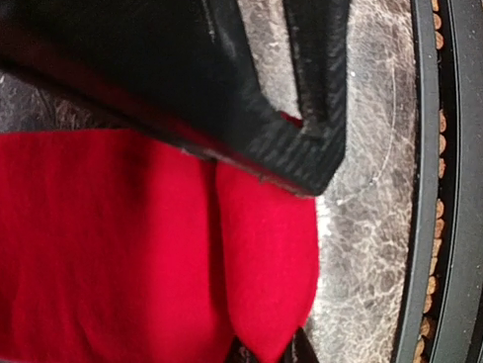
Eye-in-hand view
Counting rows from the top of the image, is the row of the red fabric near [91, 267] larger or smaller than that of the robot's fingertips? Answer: The row number is smaller for the red fabric near [91, 267].
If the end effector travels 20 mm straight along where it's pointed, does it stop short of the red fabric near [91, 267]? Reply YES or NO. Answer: NO
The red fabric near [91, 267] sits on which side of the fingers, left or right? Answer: The red fabric near [91, 267]? left.
